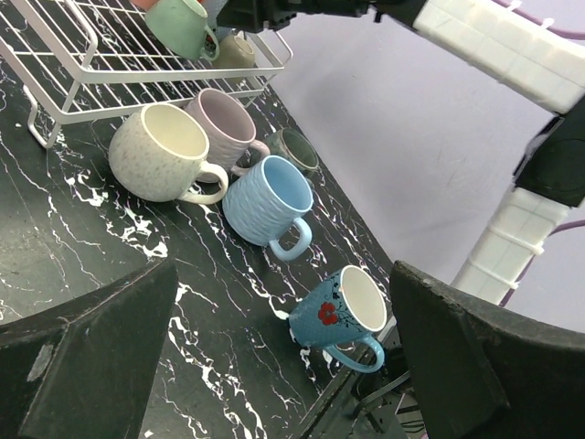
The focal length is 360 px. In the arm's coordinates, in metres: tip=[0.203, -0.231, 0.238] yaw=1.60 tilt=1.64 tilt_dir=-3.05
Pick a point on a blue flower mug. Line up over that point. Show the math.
Blue flower mug: pixel (344, 310)
Spot straight below the gripper: (84, 404)
Error right in the picture ≈ 0.196 m
Error up in the picture ≈ 0.116 m
Picture right, in the arm's axes = (cos(yaw), sin(yaw)) = (cos(1.60), sin(1.60)) = (-0.029, 1.000)
Picture up, in the arm's axes = (-sin(yaw), cos(yaw)) = (-1.000, -0.029)
Move = error right × picture right + error up × picture up = 0.196 × (-0.029, 1.000) + 0.116 × (-1.000, -0.029) = (-0.122, 0.193) m
Target = tip + move = (0.203, -0.231) + (-0.122, 0.193) = (0.081, -0.038) m
Length of the move = √((-0.122)² + 0.193²) = 0.228 m
Lined up before the move (within 0.02 m)? 0.228 ≥ 0.02, so no
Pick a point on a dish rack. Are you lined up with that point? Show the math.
Dish rack: pixel (88, 59)
Spot straight below the gripper: (84, 404)
Error right in the picture ≈ -0.129 m
Error up in the picture ≈ 0.221 m
Picture right, in the arm's axes = (cos(yaw), sin(yaw)) = (cos(1.60), sin(1.60)) = (-0.029, 1.000)
Picture up, in the arm's axes = (-sin(yaw), cos(yaw)) = (-1.000, -0.029)
Move = error right × picture right + error up × picture up = -0.129 × (-0.029, 1.000) + 0.221 × (-1.000, -0.029) = (-0.217, -0.135) m
Target = tip + move = (0.203, -0.231) + (-0.217, -0.135) = (-0.014, -0.366) m
Length of the move = √((-0.217)² + (-0.135)²) = 0.256 m
Lined up (within 0.02 m)? 0.256 ≥ 0.02, so no
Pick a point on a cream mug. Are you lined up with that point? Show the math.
Cream mug: pixel (159, 148)
Spot straight below the gripper: (84, 404)
Error right in the picture ≈ -0.041 m, after correcting for the viewing angle (in raw pixels, the point is right of the landing spot)
Error up in the picture ≈ 0.203 m
Picture right, in the arm's axes = (cos(yaw), sin(yaw)) = (cos(1.60), sin(1.60)) = (-0.029, 1.000)
Picture up, in the arm's axes = (-sin(yaw), cos(yaw)) = (-1.000, -0.029)
Move = error right × picture right + error up × picture up = -0.041 × (-0.029, 1.000) + 0.203 × (-1.000, -0.029) = (-0.202, -0.047) m
Target = tip + move = (0.203, -0.231) + (-0.202, -0.047) = (0.001, -0.278) m
Length of the move = √((-0.202)² + (-0.047)²) = 0.207 m
Lined up (within 0.02 m)? 0.207 ≥ 0.02, so no
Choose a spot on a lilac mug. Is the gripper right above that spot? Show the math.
Lilac mug: pixel (236, 123)
Spot straight below the gripper: (84, 404)
Error right in the picture ≈ 0.038 m
Error up in the picture ≈ 0.359 m
Picture right, in the arm's axes = (cos(yaw), sin(yaw)) = (cos(1.60), sin(1.60)) = (-0.029, 1.000)
Picture up, in the arm's axes = (-sin(yaw), cos(yaw)) = (-1.000, -0.029)
Move = error right × picture right + error up × picture up = 0.038 × (-0.029, 1.000) + 0.359 × (-1.000, -0.029) = (-0.360, 0.028) m
Target = tip + move = (0.203, -0.231) + (-0.360, 0.028) = (-0.157, -0.203) m
Length of the move = √((-0.360)² + 0.028²) = 0.361 m
Lined up (within 0.02 m)? 0.361 ≥ 0.02, so no
